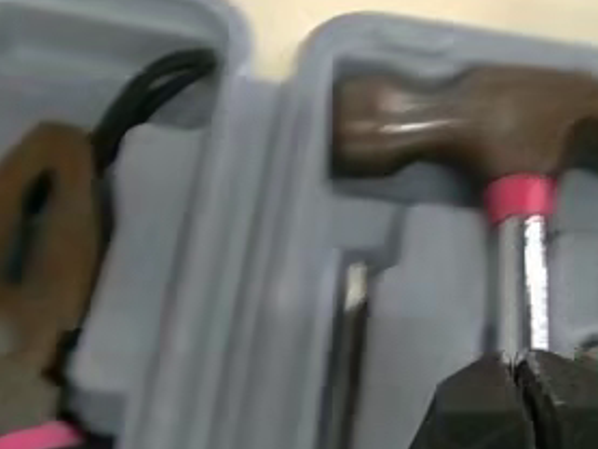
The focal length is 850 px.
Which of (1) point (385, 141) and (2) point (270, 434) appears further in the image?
(1) point (385, 141)

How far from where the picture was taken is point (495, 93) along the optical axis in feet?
0.55

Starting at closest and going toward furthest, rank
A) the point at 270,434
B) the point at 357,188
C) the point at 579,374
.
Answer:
the point at 579,374, the point at 270,434, the point at 357,188

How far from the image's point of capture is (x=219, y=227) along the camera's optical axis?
15.5 centimetres

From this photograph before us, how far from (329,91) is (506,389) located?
3.95 inches

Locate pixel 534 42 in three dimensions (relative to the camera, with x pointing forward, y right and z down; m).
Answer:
(0.176, 0.049, -0.038)

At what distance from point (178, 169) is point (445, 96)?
5.3cm

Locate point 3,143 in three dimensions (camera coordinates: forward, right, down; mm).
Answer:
(174, -55, -15)

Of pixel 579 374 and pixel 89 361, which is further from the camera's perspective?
pixel 89 361

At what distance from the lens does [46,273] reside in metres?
0.15

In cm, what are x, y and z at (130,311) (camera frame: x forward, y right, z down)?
(14.9, -2.8, 1.5)

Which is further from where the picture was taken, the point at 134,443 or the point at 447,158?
the point at 447,158

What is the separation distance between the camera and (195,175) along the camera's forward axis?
0.16 metres

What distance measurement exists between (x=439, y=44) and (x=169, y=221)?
65mm

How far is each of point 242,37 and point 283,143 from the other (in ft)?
0.08

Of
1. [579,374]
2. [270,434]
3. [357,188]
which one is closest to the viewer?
[579,374]

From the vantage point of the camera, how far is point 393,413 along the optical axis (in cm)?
14.1

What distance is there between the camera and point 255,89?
168 mm

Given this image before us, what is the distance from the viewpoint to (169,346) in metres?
0.14

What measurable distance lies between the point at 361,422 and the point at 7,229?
69 mm

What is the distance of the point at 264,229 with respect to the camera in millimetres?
155

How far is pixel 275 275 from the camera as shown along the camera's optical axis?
151 mm

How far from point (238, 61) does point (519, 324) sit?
73 mm
